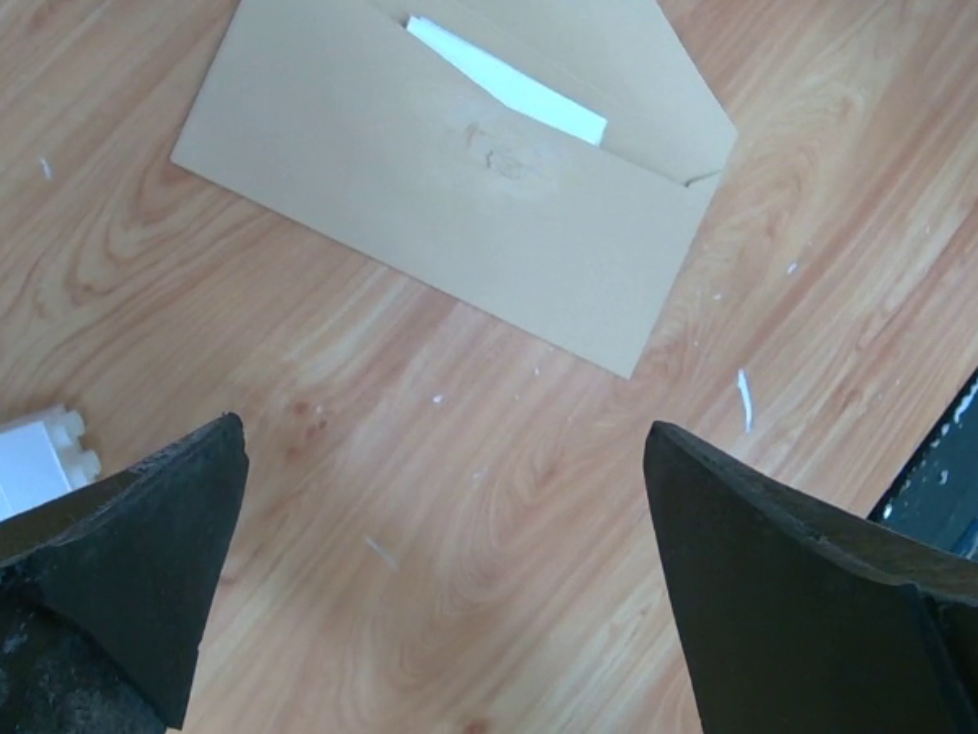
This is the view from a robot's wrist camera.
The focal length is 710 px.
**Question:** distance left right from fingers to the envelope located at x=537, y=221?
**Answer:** right: 0.039 meters

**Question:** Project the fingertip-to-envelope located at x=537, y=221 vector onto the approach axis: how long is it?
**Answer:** 0.161 meters

